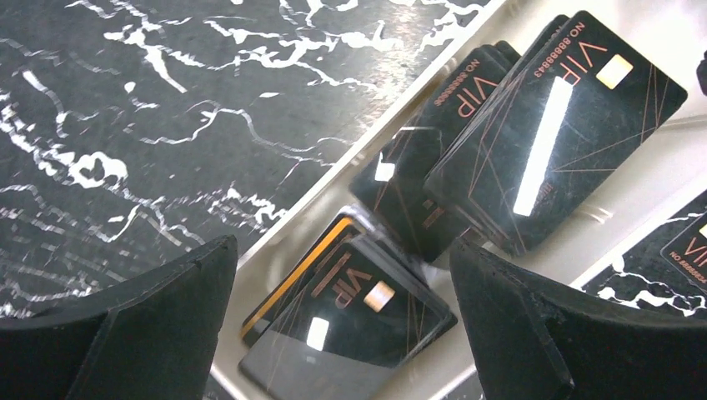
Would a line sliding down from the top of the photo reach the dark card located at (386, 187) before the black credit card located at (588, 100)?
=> no
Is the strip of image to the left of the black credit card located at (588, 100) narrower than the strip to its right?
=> no
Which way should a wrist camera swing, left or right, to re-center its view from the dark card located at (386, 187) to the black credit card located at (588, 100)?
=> right
